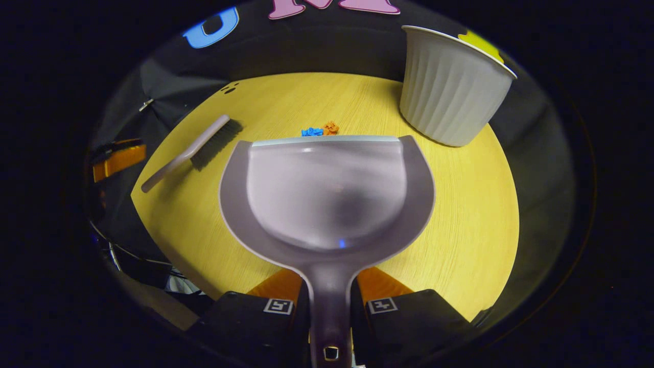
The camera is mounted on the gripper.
In camera coordinates, the grey plastic dustpan at (327,199) has a depth of 17.1 centimeters.
In camera coordinates, point (383,167) has a depth of 17.4 centimeters.
In camera coordinates, point (356,133) has a depth of 26.8 centimeters.
In camera coordinates, point (204,125) has a depth of 35.1 centimeters.
In camera coordinates, point (267,192) has a depth of 17.4 centimeters.
In camera coordinates, point (429,246) has a depth of 17.4 centimeters.
The distance of point (296,124) from the grey plastic dustpan at (327,199) is about 20.4 centimeters.
